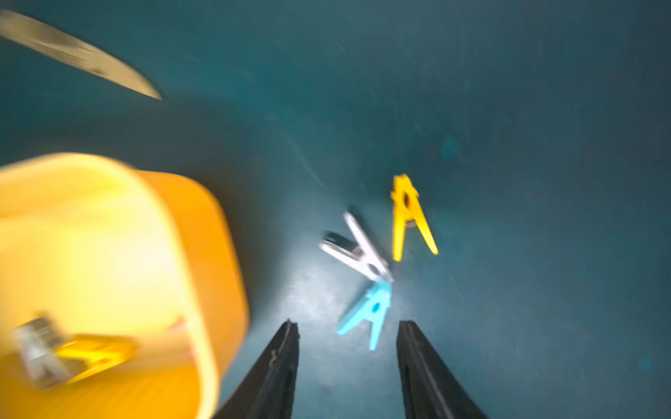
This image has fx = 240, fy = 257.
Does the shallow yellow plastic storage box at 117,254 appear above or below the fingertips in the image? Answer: Above
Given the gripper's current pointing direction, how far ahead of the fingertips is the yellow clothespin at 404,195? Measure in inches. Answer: 3.8
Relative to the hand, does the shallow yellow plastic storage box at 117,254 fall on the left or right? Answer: left
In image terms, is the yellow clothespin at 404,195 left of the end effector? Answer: No
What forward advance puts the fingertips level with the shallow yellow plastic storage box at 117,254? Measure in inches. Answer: 3.7
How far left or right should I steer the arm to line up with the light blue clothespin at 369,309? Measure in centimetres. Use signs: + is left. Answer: -1.8
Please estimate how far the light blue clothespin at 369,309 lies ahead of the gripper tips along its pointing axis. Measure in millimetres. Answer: 65
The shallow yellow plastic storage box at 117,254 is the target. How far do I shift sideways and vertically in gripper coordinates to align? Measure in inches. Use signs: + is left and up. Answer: (7.5, -1.3)
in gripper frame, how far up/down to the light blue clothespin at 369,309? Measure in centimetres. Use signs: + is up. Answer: -5.6
